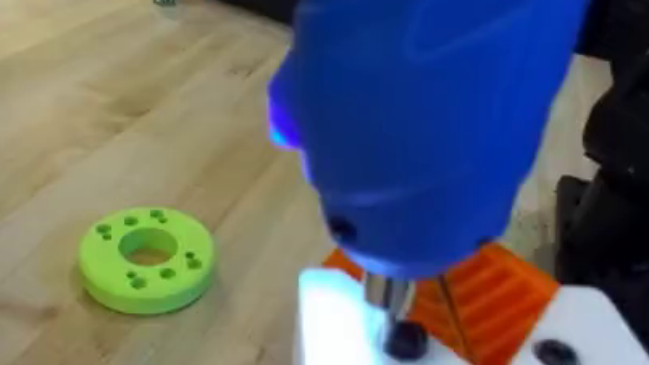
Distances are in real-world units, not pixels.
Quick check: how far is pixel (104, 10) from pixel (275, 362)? Around 58.8 cm.
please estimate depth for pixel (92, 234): Its depth is about 37.7 cm.
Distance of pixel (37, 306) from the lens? I'd estimate 34.5 cm.
